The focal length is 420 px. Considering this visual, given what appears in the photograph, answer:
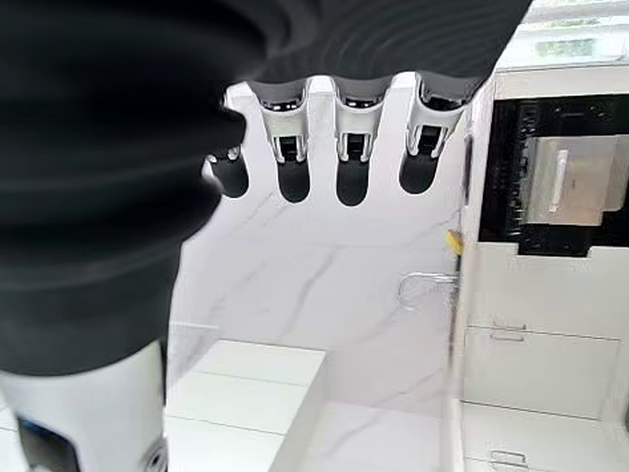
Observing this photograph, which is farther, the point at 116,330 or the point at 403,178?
the point at 403,178

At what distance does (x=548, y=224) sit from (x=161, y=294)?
147.7 cm

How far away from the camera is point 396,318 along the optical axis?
200.7 cm

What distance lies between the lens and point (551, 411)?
66.37 inches

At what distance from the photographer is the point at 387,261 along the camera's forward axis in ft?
6.378

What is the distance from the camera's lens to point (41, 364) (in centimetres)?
8.3

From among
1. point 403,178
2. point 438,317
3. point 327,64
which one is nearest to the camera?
point 327,64

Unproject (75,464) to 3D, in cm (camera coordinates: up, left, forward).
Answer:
(-6.9, 7.2, 12.5)

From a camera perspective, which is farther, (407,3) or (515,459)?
(515,459)

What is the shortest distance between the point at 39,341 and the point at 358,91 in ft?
0.421

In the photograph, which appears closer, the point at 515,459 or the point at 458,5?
the point at 458,5

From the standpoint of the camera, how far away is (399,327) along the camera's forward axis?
2018 millimetres

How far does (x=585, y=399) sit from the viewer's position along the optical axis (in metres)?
1.634

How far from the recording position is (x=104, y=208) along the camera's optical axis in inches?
2.38

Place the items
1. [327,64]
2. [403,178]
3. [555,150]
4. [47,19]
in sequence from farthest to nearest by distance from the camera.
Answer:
[555,150], [403,178], [327,64], [47,19]

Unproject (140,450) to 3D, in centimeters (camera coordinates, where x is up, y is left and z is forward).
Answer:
(-7.8, 6.3, 15.1)

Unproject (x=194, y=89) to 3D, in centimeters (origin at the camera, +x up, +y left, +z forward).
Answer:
(2.1, 1.7, 6.2)

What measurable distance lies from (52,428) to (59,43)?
0.134 metres

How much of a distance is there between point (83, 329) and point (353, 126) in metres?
0.143

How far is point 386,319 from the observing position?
2024 mm

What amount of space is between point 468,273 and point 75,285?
1701mm

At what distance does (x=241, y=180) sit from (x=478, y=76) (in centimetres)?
13.3

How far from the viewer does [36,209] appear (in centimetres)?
5.7
